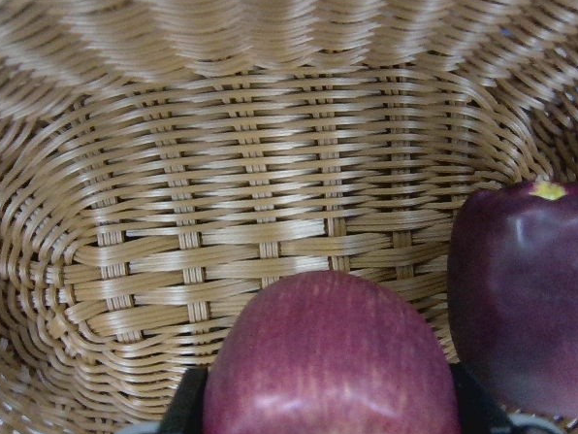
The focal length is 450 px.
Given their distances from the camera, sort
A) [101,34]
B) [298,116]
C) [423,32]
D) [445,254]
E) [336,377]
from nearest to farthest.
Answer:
[336,377]
[101,34]
[423,32]
[298,116]
[445,254]

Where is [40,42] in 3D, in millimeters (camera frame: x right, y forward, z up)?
(-79, 143, 55)

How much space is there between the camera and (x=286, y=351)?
13.4 cm

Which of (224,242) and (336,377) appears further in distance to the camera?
(224,242)

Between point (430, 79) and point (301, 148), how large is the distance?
0.064 meters

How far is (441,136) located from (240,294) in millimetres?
115

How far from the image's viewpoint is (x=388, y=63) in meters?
0.190

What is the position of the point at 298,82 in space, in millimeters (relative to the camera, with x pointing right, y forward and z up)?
(4, 188, 56)

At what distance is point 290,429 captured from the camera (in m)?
0.125

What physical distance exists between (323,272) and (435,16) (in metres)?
0.101

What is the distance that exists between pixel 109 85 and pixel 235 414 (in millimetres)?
129

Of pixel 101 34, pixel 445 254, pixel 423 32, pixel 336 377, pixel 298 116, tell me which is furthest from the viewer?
pixel 445 254

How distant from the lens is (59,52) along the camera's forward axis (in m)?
0.151

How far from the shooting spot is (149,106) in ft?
0.600

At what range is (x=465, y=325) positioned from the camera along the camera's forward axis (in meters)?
0.180

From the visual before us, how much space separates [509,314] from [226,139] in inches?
5.03

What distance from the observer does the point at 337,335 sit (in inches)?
5.34

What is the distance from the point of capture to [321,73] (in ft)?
0.621

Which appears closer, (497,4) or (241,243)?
(497,4)

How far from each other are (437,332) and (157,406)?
14.0 centimetres

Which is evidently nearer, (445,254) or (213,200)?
(213,200)

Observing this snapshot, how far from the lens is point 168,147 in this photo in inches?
7.29

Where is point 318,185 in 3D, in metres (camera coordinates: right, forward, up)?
(0.013, 0.199, 0.014)
